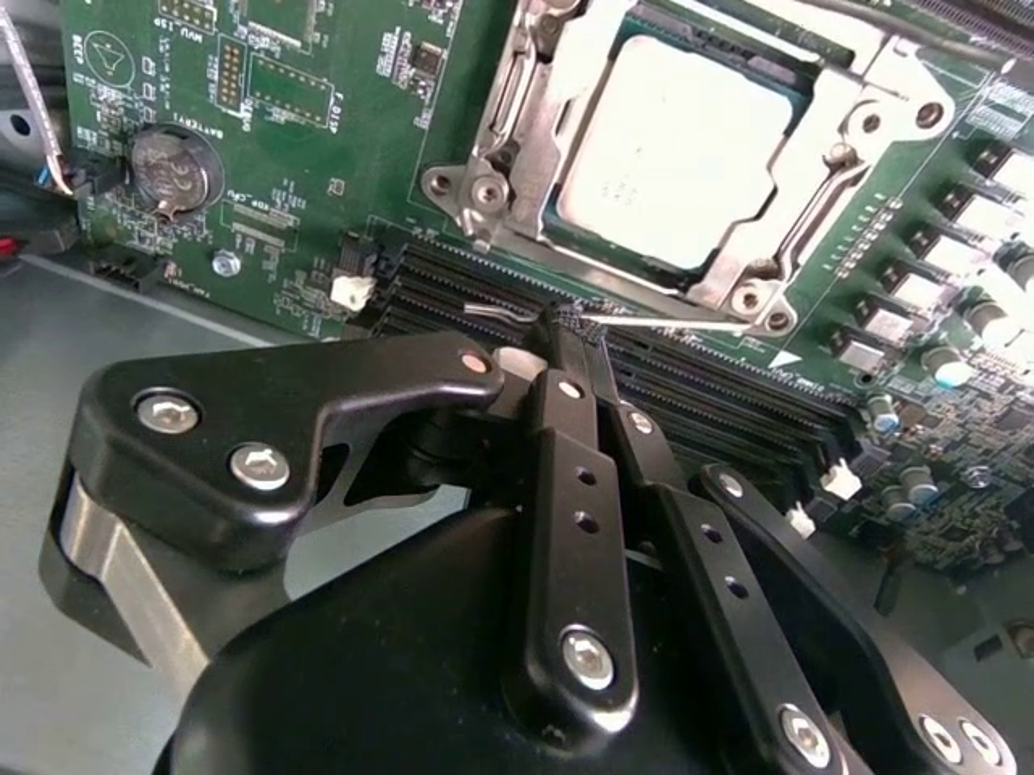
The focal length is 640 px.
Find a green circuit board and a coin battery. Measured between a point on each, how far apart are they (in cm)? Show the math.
Green circuit board: pixel (244, 146), depth ~ 16.2 cm
Coin battery: pixel (173, 167), depth ~ 16.2 cm
Gap in the image plane ~ 1.9 cm
Depth gap = 16.2 - 16.2 = 0.0 cm
Straight-line distance = sqrt(gap in the image plane**2 + depth gap**2) = sqrt(1.9**2 + 0.0**2) = 1.9 cm
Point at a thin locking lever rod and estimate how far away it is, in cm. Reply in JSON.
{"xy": [663, 323], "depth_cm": 17.3}
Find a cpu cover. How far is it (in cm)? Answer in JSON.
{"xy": [524, 120], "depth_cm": 14.2}
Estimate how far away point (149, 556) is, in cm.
6.9
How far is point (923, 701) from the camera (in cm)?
8.3
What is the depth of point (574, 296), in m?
0.172
